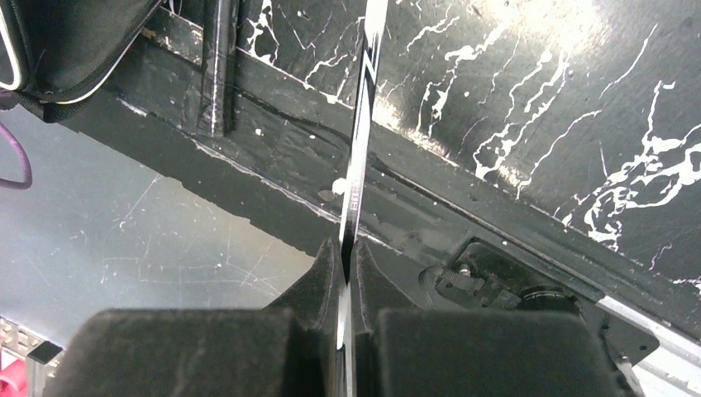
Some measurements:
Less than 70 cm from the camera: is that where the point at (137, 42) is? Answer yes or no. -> yes
